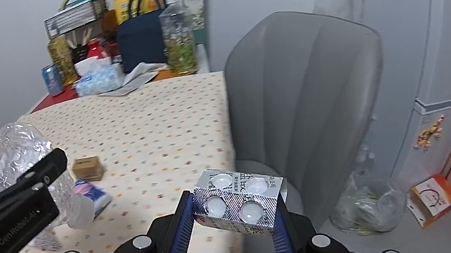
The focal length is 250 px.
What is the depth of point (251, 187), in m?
0.113
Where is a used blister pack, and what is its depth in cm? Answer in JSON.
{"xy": [238, 201], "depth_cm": 11.0}
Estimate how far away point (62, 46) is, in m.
0.747
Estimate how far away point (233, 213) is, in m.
0.109
